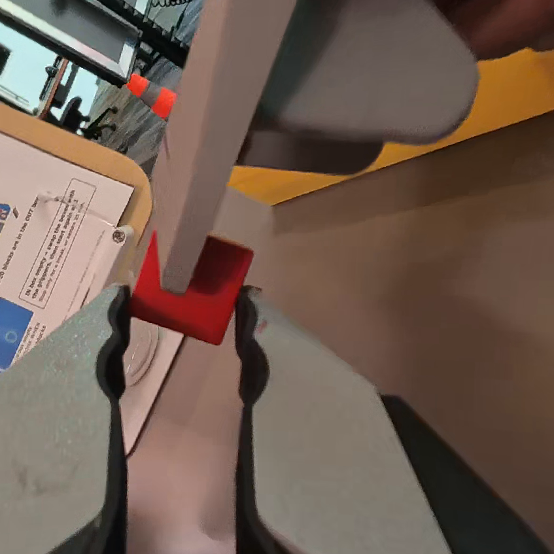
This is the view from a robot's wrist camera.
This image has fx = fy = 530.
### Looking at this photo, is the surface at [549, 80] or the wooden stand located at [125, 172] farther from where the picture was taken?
The wooden stand located at [125, 172]

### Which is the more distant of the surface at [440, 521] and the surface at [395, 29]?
The surface at [395, 29]

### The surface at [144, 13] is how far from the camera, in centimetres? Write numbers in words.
One hundred five centimetres

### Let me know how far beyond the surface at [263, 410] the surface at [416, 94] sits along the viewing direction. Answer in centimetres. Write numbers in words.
Three centimetres

